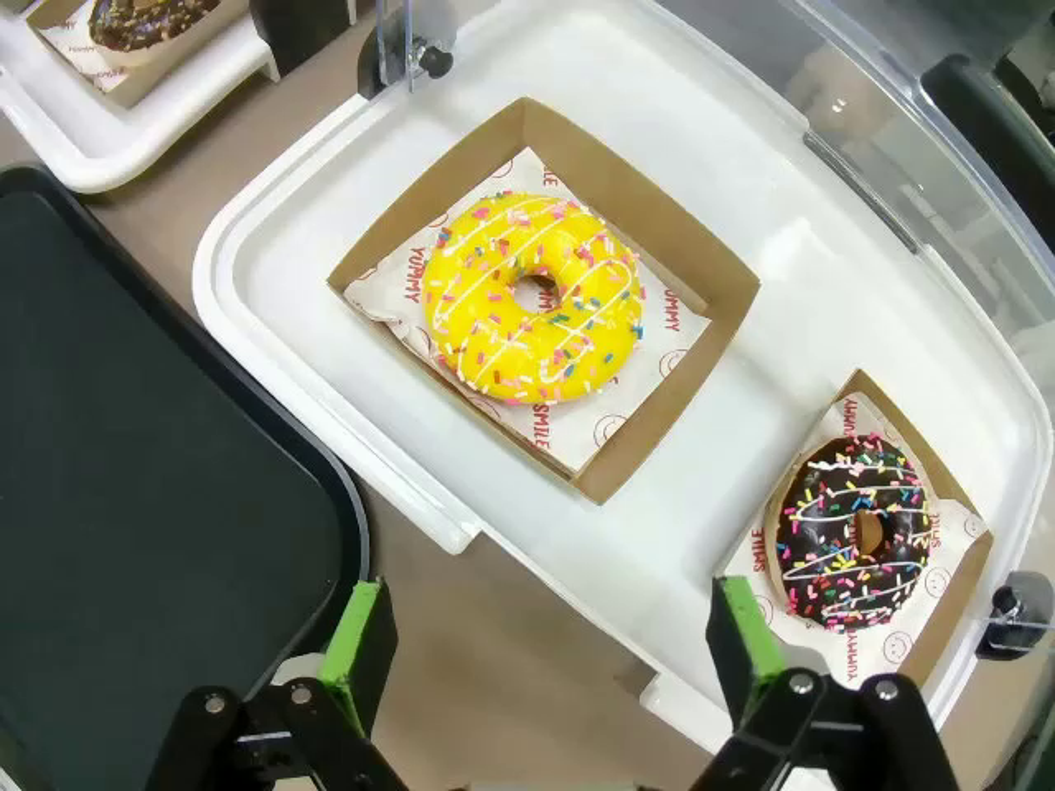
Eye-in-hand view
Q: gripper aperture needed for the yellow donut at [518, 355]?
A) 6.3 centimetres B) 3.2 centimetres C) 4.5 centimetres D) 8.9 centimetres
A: D
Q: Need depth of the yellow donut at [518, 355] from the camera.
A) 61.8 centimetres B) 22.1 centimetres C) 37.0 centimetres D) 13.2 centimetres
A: B
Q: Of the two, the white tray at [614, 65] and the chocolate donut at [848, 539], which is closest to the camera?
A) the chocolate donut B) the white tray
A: A
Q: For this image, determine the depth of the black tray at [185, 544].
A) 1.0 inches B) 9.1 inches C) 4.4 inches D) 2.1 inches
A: B
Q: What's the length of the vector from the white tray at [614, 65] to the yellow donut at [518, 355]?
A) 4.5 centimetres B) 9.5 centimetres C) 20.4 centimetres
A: C
